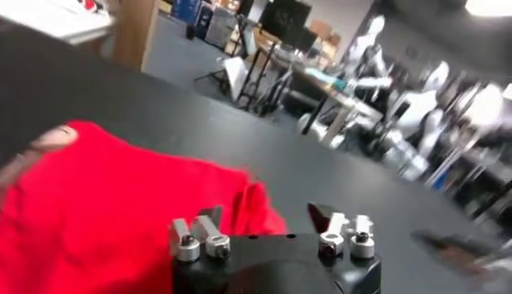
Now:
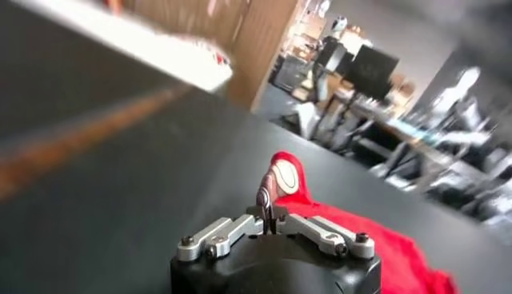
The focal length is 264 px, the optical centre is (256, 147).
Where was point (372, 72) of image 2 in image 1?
[288, 20]
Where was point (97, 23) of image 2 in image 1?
out of view
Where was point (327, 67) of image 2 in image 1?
[249, 17]
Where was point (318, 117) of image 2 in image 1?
[247, 72]
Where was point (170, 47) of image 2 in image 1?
out of view
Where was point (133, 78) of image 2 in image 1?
out of view
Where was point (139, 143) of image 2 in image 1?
out of view
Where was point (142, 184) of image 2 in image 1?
out of view
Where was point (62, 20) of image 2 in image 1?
out of view
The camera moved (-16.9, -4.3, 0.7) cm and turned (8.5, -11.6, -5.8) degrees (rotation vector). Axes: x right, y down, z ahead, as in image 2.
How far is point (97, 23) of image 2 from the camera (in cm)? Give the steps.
Match in image 1: out of view, so can't triangulate
Depth ≈ 72.4 cm
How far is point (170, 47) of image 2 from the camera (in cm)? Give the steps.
Match in image 1: out of view, so can't triangulate
Depth ≈ 84.4 cm
